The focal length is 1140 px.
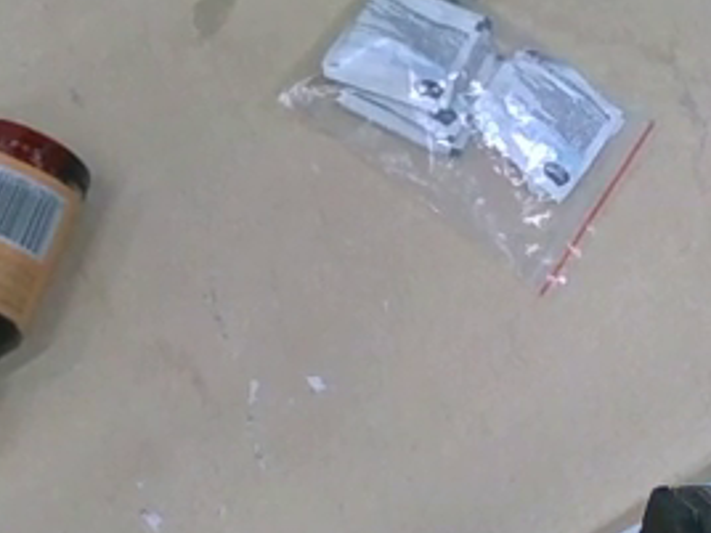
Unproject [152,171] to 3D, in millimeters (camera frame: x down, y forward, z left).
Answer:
(-34, 413, 72)

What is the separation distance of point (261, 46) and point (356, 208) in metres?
0.074

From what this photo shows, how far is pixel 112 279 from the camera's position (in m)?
0.397

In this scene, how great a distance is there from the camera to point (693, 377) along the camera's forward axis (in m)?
0.410

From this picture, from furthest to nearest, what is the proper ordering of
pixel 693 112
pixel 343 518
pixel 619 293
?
pixel 693 112 > pixel 619 293 > pixel 343 518

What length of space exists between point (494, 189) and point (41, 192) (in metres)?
0.163

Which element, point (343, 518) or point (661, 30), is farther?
point (661, 30)

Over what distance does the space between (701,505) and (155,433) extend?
0.868 feet

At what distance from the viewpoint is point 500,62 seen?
17.30 inches

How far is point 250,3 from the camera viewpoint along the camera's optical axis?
442 millimetres

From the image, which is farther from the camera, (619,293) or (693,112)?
(693,112)

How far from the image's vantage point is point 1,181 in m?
0.358

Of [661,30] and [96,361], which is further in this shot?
[661,30]

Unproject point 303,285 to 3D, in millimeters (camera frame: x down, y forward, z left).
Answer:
(7, 405, 18)

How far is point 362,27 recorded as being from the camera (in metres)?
0.426

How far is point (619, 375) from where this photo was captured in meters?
0.407

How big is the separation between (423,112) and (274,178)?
60 millimetres

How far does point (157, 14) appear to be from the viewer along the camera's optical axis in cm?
43.5

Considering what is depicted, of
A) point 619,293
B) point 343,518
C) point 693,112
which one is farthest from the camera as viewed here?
point 693,112

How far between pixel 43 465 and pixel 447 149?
0.181m

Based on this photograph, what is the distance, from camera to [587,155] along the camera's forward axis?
432 mm

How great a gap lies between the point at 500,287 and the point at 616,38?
12.0 cm

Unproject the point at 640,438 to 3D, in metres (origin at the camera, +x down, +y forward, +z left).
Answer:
(0.061, 0.400, -0.102)
